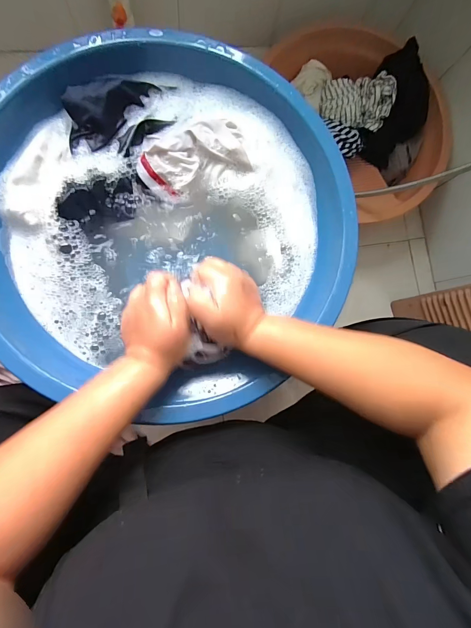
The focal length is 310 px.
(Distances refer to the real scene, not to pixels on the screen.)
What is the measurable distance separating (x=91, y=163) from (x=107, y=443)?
1.170 feet

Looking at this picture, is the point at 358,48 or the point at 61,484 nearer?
the point at 61,484

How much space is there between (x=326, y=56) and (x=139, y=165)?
677 mm

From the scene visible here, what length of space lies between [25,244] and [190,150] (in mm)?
252

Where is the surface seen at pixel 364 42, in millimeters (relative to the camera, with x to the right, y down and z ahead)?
(317, -664, 759)

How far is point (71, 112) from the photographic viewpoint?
0.40m

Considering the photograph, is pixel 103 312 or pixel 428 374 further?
pixel 103 312

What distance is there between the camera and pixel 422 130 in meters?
0.78

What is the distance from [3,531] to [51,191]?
1.244 ft

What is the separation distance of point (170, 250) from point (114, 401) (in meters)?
0.22

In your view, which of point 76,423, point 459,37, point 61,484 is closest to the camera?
point 61,484

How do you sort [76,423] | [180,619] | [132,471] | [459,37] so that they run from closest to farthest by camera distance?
[180,619] → [76,423] → [132,471] → [459,37]

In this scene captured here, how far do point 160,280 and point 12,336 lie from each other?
0.620 ft

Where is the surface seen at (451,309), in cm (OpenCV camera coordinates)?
(47.9, -1.0, 68.6)

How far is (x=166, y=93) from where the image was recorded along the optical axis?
17.12 inches

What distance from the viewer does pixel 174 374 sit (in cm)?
37.2

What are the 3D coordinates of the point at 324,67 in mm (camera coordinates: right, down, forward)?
(225, -627, 788)

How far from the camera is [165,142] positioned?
40.8 centimetres

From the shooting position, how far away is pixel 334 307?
396 mm

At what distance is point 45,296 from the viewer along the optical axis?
1.334 feet

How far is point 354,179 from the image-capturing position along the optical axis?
818 mm

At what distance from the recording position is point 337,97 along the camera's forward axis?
76.5 cm

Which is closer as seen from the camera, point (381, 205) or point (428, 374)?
point (428, 374)
